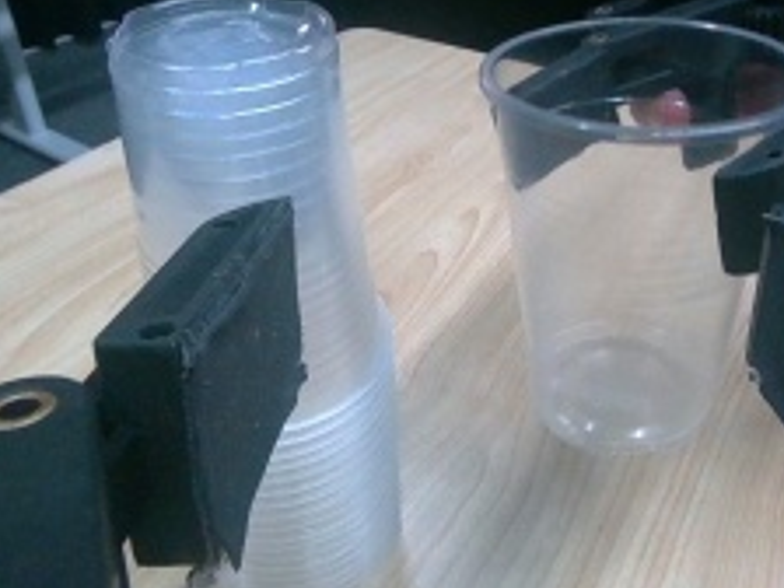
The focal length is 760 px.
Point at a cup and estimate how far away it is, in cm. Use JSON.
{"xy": [635, 99], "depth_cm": 19.7}
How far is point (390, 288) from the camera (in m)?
0.387
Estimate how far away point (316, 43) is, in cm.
16.6
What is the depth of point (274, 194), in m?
0.169
